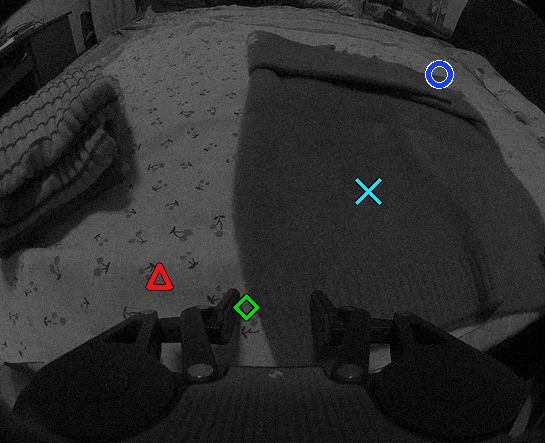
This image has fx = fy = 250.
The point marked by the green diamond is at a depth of 5.9 in.
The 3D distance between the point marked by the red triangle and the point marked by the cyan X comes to 6.6 in.
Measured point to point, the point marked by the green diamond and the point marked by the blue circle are 30.1 in apart.
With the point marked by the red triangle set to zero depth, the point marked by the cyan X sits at 1.6 in.
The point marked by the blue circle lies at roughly 19.2 in from the camera.
